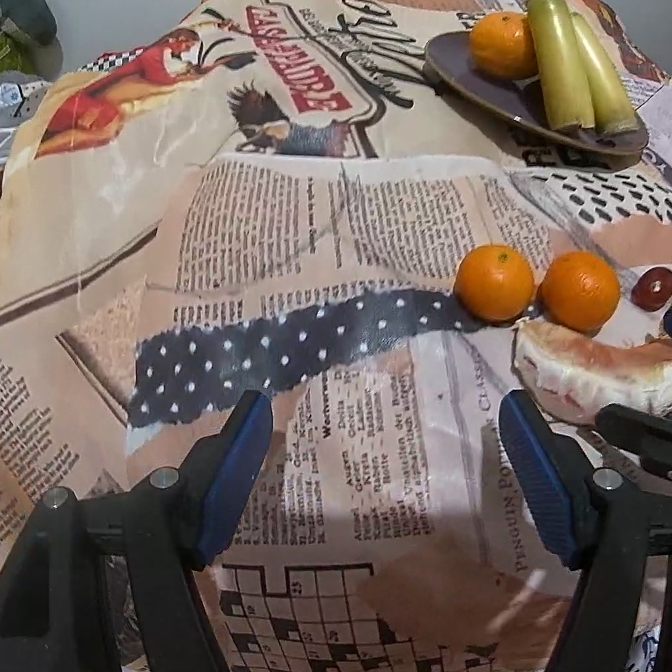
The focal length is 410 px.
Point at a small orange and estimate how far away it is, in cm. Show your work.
Position in the image: (494, 275)
Edges: (463, 259), (526, 306)
Size in the image = √((526 − 463)² + (306 − 259)²) = 79 px
Real size ≈ 3.4 cm
Distance = focal length × real size ÷ size in the image = 410 × 3.4 ÷ 79 = 17.6 cm
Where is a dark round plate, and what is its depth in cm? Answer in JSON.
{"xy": [517, 102], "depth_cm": 27.9}
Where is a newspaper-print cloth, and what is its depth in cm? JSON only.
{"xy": [259, 204], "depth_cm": 19.5}
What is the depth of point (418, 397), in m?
0.147
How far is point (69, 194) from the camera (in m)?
0.197
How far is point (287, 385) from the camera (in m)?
0.153
